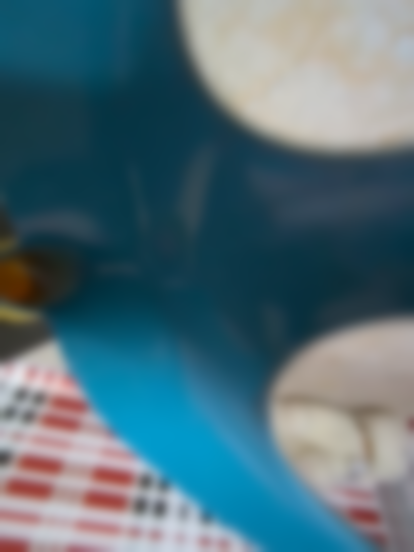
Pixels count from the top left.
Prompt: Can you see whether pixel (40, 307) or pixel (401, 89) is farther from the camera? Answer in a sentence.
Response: Seen from the camera, of pixel (40, 307) and pixel (401, 89) the further one is pixel (401, 89).

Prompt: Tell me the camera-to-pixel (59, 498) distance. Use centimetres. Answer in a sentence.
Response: The range from the camera to pixel (59, 498) is 42.6 cm.

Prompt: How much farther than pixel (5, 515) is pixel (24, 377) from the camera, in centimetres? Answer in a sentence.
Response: The front-to-back separation from pixel (5, 515) back to pixel (24, 377) is 14.0 cm.

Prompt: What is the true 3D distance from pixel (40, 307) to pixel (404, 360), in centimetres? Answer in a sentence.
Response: Between pixel (40, 307) and pixel (404, 360), the distance is 45.4 cm.

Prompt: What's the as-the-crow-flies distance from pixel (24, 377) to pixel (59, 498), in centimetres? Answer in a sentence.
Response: The distance separating pixel (24, 377) and pixel (59, 498) is roughly 22.6 cm.

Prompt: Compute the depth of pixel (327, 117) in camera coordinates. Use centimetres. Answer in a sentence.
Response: Seen from the camera, pixel (327, 117) lies at a depth of 19.2 cm.

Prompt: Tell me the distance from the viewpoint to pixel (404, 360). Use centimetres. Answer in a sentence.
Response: Measured from the camera, pixel (404, 360) is 38.4 cm away.

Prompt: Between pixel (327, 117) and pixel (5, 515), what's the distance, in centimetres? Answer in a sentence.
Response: Pixel (5, 515) lies at a distance from pixel (327, 117) of about 63.1 cm.

